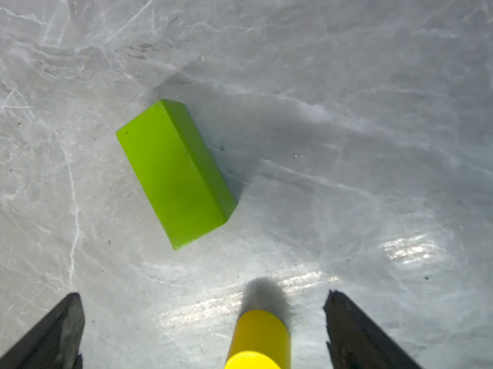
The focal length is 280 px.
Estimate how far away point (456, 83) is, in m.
0.122
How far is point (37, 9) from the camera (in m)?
0.183
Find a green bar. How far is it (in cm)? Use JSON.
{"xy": [170, 157], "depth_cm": 13.1}
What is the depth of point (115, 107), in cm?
17.1
